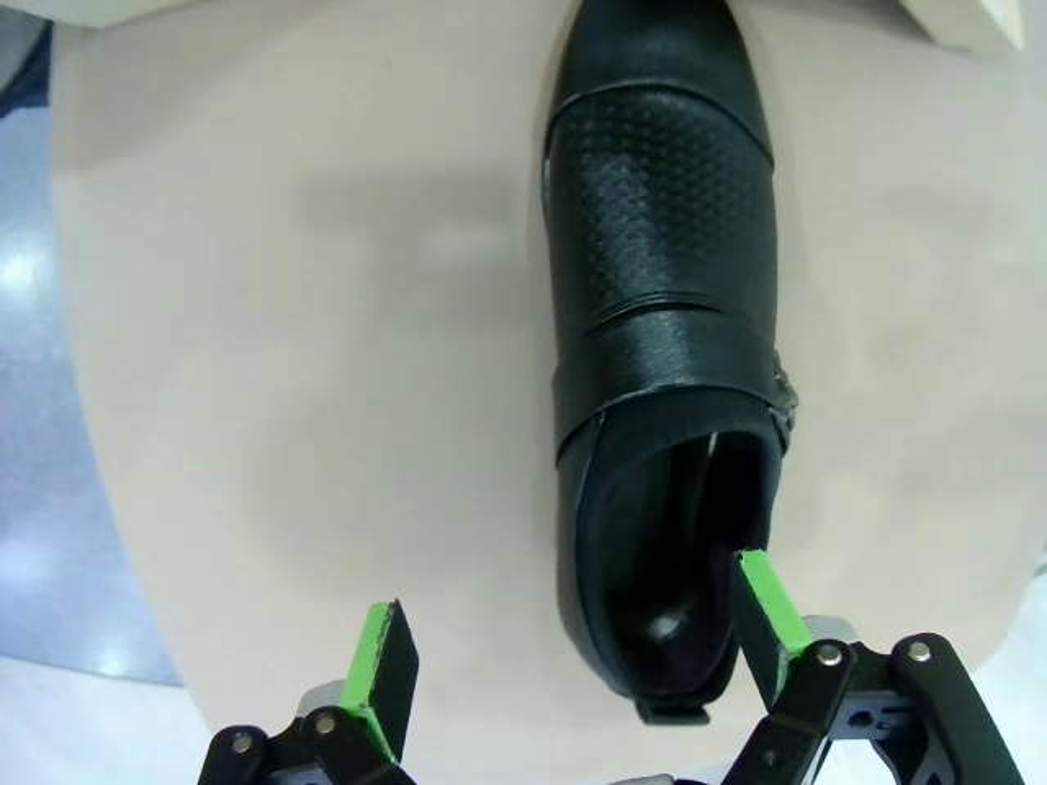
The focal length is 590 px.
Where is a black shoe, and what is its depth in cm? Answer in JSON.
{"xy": [674, 393], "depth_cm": 14.9}
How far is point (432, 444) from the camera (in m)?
0.245
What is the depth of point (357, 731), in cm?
8.6
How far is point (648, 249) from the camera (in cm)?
16.3
